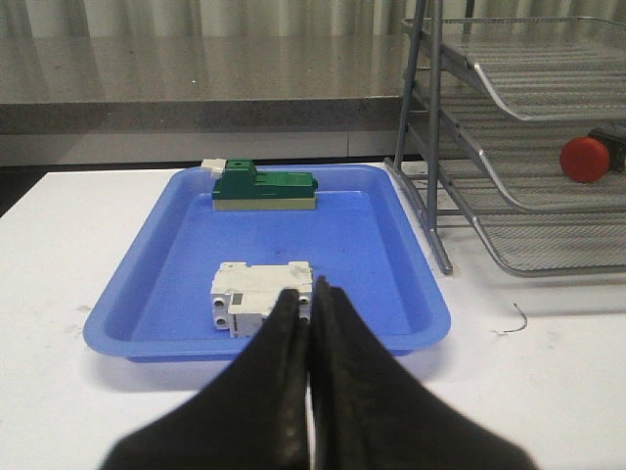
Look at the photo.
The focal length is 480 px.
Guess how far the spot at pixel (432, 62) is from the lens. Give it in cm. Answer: 44.8cm
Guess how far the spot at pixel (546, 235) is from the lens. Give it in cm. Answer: 49.2cm
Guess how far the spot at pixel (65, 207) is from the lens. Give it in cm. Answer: 57.2cm
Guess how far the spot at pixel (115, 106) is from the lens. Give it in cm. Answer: 63.4cm
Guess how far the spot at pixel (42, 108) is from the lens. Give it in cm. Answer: 62.8cm
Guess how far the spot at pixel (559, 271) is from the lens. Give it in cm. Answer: 37.8cm
